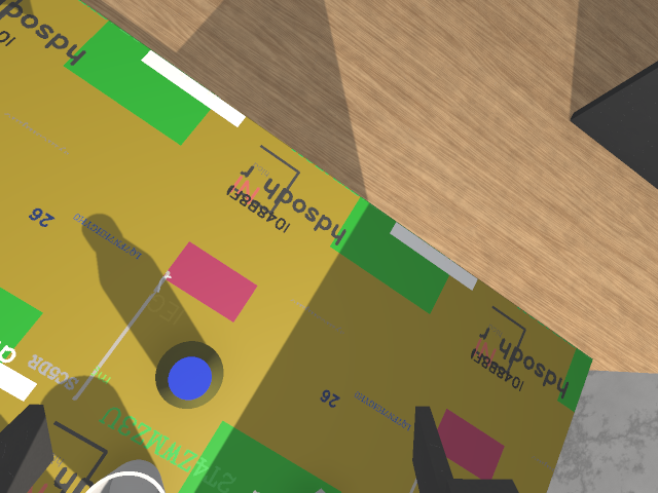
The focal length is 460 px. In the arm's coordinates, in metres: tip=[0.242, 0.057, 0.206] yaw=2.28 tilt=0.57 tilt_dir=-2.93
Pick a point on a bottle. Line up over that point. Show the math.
Bottle: at (189, 375)
Going straight down, the gripper lands at: (206, 382)
Offset right in the image ≈ -0.012 m
Offset up in the image ≈ 0.005 m
Image right, in the arm's axes = (cos(yaw), sin(yaw)) = (cos(2.28), sin(2.28)) = (-0.651, 0.759)
Image up, in the arm's axes = (-sin(yaw), cos(yaw)) = (-0.759, -0.651)
Move = offset right × image right + offset up × image up = -0.012 × (-0.651, 0.759) + 0.005 × (-0.759, -0.651) = (0.004, -0.012) m
Goal = tip + move = (0.242, 0.057) + (0.004, -0.012) = (0.246, 0.045) m
Length of the move = √(0.004² + (-0.012)²) = 0.013 m
Lined up already (within 0.02 m)? 0.013 < 0.02, so yes
